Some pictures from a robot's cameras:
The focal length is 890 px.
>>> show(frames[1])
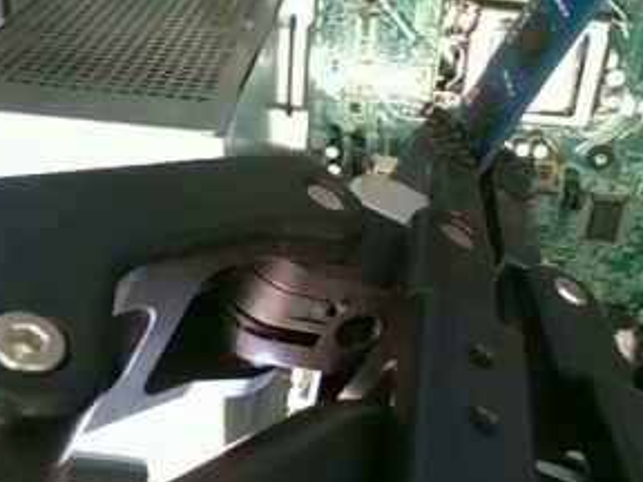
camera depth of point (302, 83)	36.9 centimeters
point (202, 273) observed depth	10.1 centimeters
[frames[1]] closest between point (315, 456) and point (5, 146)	point (315, 456)
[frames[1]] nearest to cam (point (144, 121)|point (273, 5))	point (144, 121)
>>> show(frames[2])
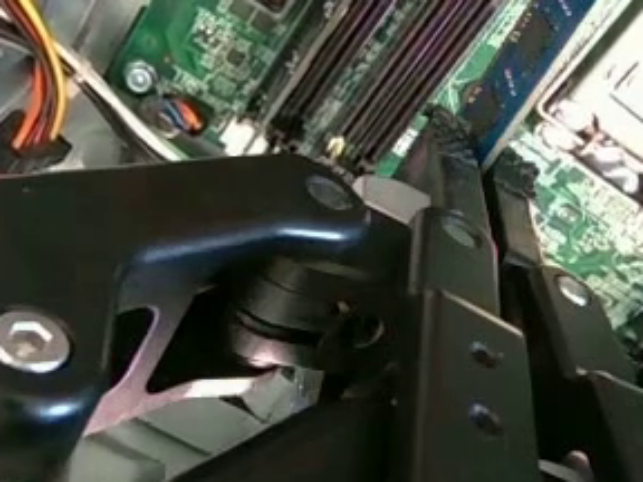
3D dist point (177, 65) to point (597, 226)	11.6 centimeters
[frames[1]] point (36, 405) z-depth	7.0 centimeters
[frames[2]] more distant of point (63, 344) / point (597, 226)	point (597, 226)
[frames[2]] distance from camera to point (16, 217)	8.6 centimeters
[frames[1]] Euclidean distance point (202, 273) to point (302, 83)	27.7 centimeters
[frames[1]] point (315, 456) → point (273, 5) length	25.0 centimeters
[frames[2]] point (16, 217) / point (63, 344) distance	1.7 centimeters
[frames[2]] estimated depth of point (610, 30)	20.1 centimeters
